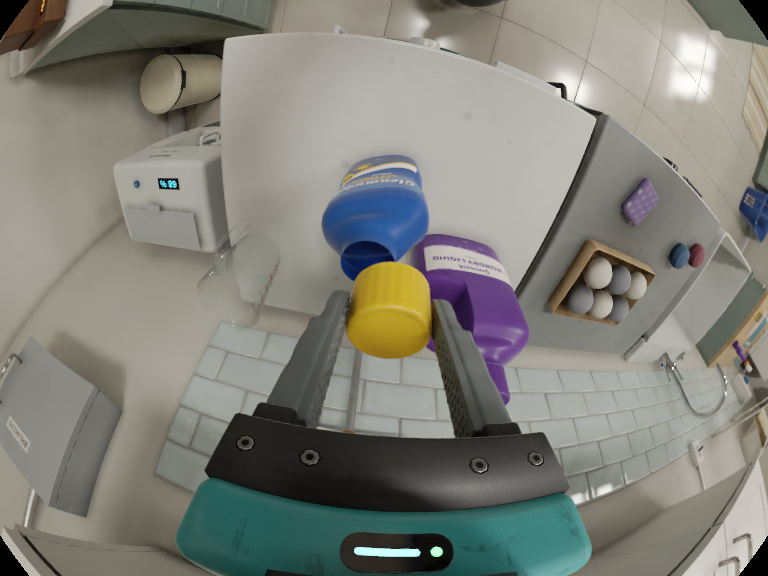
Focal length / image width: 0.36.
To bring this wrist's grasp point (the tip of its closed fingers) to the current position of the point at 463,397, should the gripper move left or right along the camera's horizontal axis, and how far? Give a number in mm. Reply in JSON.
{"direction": "right", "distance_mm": 23}

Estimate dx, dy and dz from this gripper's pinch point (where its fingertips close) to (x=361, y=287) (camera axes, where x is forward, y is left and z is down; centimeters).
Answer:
(-1.3, 1.7, -1.2)

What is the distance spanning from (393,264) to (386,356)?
0.184 ft

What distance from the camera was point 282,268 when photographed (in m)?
0.53

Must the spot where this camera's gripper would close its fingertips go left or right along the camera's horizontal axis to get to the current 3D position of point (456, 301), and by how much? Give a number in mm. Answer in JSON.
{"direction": "right", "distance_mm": 97}

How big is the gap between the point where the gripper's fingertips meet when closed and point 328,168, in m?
0.31

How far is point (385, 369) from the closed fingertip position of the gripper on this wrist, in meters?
0.44

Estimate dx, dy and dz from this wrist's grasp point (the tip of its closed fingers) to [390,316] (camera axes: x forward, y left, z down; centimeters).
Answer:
(-2.7, 0.0, 0.3)

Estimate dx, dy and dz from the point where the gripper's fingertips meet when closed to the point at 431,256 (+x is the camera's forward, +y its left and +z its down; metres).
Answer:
(0.239, -0.067, -0.059)

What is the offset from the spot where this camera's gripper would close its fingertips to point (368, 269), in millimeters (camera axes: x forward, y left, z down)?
(-4, 13, -23)

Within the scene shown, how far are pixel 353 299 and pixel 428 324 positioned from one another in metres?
0.04

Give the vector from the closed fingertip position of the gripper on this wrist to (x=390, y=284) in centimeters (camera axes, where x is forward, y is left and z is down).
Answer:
(-2.1, 0.0, -1.4)

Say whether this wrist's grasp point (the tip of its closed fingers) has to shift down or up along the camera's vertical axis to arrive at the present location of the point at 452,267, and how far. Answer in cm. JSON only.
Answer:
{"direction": "up", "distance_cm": 4.1}

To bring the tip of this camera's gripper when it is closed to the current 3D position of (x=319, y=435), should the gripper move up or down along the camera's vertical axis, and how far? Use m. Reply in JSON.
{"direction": "down", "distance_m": 0.022}

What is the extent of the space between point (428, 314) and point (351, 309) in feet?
0.14

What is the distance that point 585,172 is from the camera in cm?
35.9

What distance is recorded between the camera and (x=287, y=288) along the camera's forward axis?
56.4 cm

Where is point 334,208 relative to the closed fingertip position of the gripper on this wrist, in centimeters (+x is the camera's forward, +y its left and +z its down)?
(8.7, 5.1, -8.8)

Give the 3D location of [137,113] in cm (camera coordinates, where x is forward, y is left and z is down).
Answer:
(65.9, 104.8, -74.2)

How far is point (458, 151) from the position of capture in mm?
366
